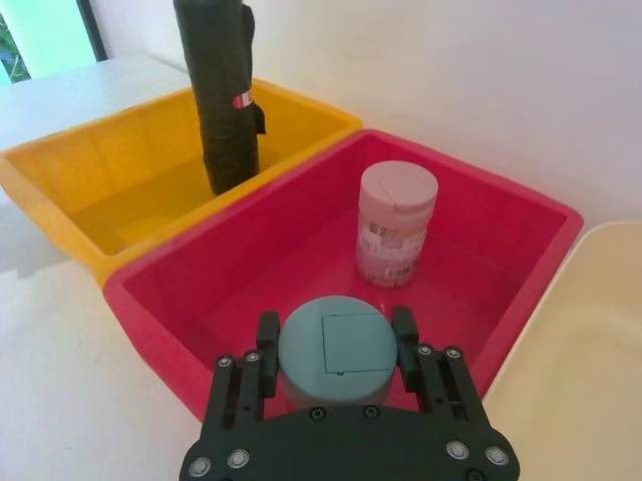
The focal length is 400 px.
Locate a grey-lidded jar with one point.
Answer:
[337,346]

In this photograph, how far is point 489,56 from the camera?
0.300 m

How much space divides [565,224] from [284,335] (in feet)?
0.614

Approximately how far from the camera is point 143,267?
213 millimetres

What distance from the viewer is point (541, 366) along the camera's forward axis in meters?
0.245

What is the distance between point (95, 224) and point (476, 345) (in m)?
0.318

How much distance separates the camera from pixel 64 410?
226 mm

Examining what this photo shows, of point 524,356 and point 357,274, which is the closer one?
point 524,356

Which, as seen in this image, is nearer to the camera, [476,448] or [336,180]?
[476,448]

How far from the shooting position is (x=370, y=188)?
0.246 metres

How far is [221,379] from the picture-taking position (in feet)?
0.466

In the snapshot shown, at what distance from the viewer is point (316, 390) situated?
6.09 inches

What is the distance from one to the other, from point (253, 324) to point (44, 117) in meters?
0.419

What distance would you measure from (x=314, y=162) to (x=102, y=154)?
19.6 centimetres

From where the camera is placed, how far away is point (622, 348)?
0.255 meters

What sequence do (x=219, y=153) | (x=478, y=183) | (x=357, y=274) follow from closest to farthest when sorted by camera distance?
(x=478, y=183) → (x=357, y=274) → (x=219, y=153)

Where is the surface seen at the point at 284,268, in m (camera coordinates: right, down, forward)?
(-0.029, 0.021, 0.302)

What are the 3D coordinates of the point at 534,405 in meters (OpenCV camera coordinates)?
(0.124, 0.097, 0.229)

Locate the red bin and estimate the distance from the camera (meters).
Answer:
(521, 252), 0.280 meters
